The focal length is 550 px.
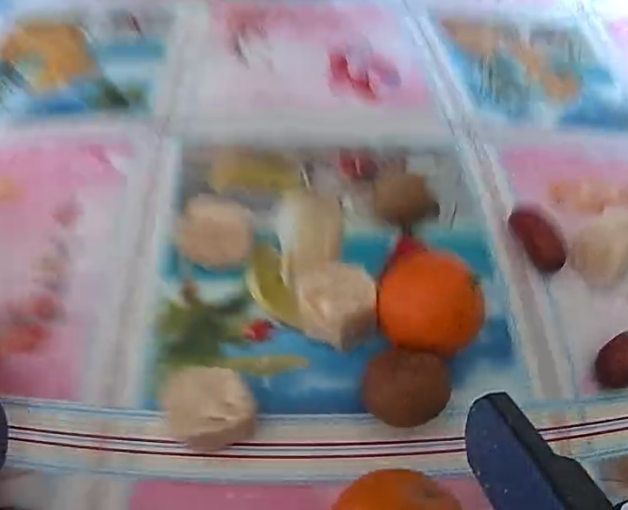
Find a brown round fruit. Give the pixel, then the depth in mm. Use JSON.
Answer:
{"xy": [407, 386], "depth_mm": 147}

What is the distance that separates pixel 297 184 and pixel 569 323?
12.0cm

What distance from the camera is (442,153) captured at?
0.24 m

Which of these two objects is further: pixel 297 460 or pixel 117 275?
pixel 117 275

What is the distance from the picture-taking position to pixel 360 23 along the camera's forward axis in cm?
31.9

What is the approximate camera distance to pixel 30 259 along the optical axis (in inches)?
7.29

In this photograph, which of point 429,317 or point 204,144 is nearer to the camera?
point 429,317

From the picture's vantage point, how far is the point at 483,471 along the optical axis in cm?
10.3

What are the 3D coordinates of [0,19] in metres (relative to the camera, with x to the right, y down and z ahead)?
(-0.218, -0.170, 0.315)

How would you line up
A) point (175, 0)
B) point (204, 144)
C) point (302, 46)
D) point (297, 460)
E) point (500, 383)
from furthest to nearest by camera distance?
point (175, 0), point (302, 46), point (204, 144), point (500, 383), point (297, 460)

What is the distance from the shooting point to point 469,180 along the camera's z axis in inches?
9.02

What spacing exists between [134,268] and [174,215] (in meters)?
0.03

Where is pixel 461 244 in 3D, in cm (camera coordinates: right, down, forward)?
(5.7, -0.4, 20.5)

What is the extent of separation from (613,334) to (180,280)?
0.534ft

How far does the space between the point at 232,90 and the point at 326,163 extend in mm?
70

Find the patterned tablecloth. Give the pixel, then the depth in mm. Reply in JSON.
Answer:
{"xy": [65, 239], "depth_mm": 193}

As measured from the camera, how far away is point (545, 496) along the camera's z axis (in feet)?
0.25

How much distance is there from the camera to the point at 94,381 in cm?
15.7

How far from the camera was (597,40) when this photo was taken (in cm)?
34.9
